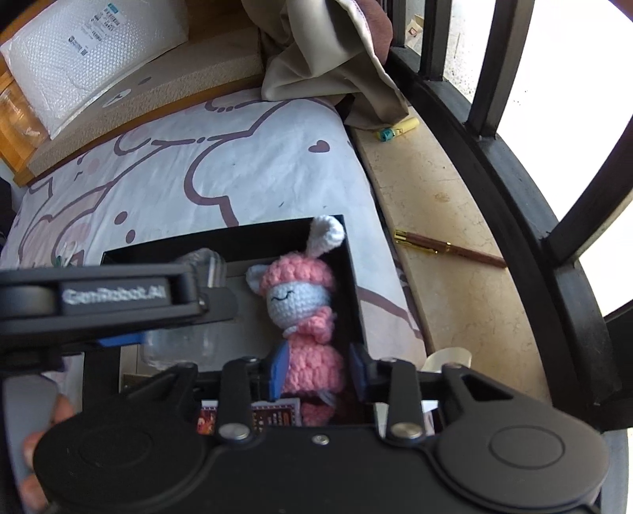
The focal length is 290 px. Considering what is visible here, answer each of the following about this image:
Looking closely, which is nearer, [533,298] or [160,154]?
[533,298]

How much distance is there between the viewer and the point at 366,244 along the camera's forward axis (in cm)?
27.0

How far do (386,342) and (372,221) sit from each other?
13.0 centimetres

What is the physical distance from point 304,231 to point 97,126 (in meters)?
0.495

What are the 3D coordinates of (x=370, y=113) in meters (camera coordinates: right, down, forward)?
(0.077, -0.253, 0.412)

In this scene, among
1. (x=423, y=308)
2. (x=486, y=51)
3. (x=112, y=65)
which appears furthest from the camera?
(x=112, y=65)

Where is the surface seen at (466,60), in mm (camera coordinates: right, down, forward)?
(176, -261, 256)

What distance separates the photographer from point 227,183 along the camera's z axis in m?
0.303

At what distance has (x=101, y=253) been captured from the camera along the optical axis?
281 millimetres

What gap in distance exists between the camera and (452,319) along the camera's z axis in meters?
0.272

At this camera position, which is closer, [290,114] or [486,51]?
[486,51]

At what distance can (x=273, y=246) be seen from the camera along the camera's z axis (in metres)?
0.229

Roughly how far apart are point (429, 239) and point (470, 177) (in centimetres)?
8.9

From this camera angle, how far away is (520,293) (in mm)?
206

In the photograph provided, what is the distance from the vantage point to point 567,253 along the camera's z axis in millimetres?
159

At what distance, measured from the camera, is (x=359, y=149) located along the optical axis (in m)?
0.408

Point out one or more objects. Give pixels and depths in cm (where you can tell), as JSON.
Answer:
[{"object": "brown pen", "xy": [447, 247], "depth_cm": 31.0}, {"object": "beige curtain", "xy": [332, 63], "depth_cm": 32.3}, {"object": "clear case", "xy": [178, 344]}, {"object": "yellow marker", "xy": [398, 131], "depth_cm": 40.3}, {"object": "black box", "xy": [349, 277]}, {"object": "patterned card", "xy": [273, 415]}]

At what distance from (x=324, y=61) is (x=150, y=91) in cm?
29.3
